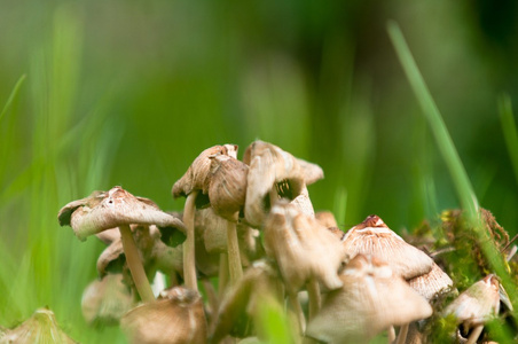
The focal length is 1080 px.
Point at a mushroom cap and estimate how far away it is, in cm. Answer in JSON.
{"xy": [114, 213], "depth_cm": 28.1}
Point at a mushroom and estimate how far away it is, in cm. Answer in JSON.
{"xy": [191, 194], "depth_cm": 30.3}
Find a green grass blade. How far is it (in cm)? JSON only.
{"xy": [436, 123], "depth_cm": 33.0}
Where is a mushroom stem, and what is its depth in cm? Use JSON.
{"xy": [189, 242], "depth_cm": 30.7}
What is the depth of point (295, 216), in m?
0.269
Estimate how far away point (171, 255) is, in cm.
31.8
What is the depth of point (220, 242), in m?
0.312
